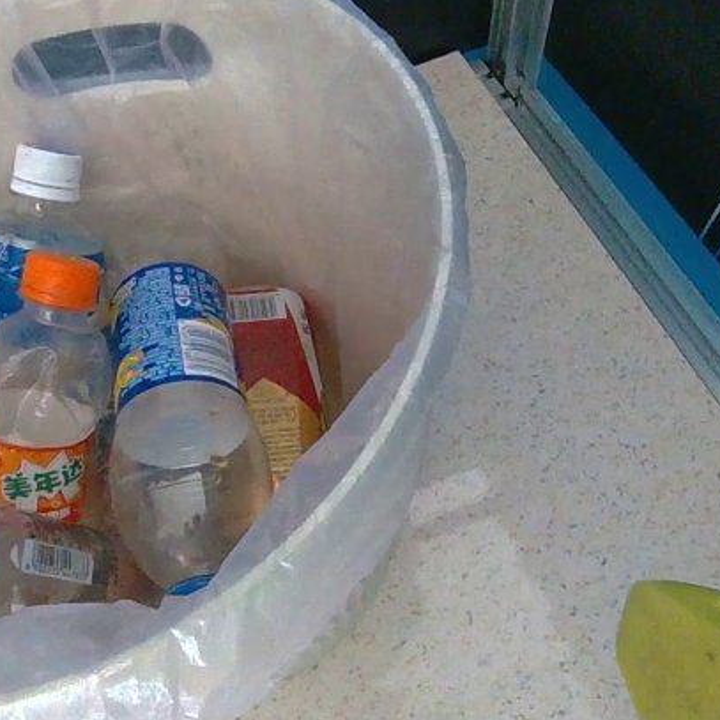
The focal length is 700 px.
**To move the view from the thin plastic liner over to the orange-capped bottle @ (39, 398), should the frame pan right or left?**
left

**Which side of the orange-capped bottle @ (39, 398), left or right, should a spoon go if it must sit between the orange-capped bottle @ (39, 398) and the blue-labelled bottle @ (188, 464) in the picture?**
right

**If this photo were rotated 90 degrees counterclockwise, would the thin plastic liner end up nearer the top or bottom?**
bottom

